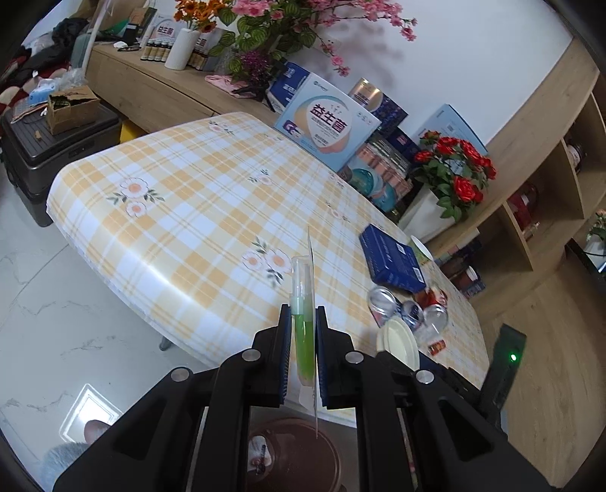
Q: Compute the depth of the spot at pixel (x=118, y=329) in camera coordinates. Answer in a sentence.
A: From the lens, the spot at pixel (x=118, y=329) is about 48.0 cm away.
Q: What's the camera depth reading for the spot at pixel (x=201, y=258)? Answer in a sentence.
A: From the viewpoint of this photo, the spot at pixel (x=201, y=258) is 23.7 cm away.
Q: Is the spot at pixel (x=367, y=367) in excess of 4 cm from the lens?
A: Yes.
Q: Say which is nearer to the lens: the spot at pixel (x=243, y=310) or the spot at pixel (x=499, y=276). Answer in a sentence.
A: Of the spot at pixel (x=243, y=310) and the spot at pixel (x=499, y=276), the lower depth value goes to the spot at pixel (x=243, y=310).
